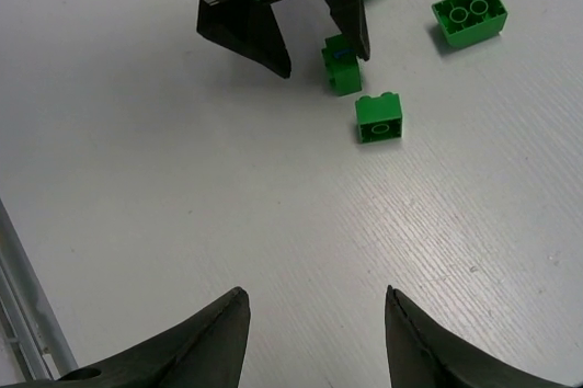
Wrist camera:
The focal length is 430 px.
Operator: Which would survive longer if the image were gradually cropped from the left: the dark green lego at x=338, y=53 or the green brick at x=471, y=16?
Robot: the green brick
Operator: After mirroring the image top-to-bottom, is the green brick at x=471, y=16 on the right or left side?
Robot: right
